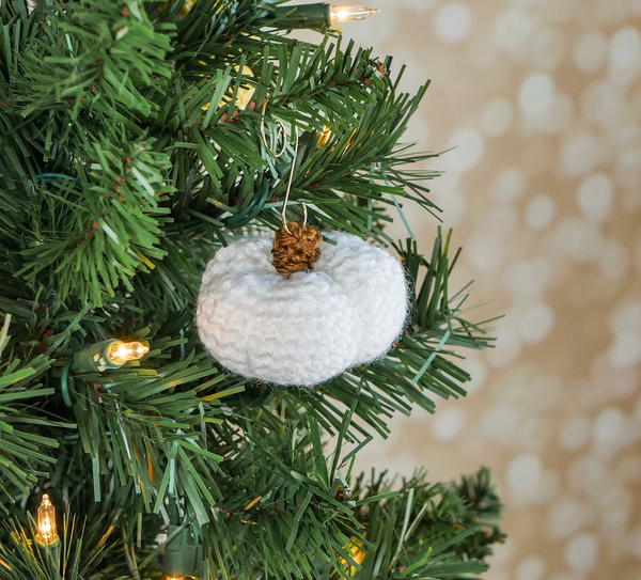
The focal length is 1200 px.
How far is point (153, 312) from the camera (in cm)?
42.7
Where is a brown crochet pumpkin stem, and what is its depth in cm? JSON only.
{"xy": [296, 248], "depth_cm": 37.1}
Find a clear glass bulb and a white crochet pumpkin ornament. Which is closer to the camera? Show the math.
Clear glass bulb: pixel (350, 13), depth ≈ 39.4 cm
White crochet pumpkin ornament: pixel (299, 306), depth ≈ 35.3 cm
Compare the depths: 35.3 < 39.4
Closer: white crochet pumpkin ornament
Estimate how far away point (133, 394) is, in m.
0.36
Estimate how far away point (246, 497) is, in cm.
38.8
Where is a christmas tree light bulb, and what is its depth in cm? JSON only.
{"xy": [46, 522], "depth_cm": 37.8}
